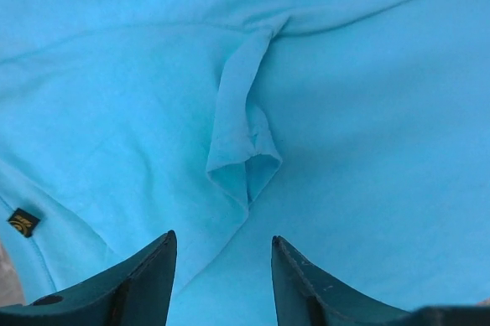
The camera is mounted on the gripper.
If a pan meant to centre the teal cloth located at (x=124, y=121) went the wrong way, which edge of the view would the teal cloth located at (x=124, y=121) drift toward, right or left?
left
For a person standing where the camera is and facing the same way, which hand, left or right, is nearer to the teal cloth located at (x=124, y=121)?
left
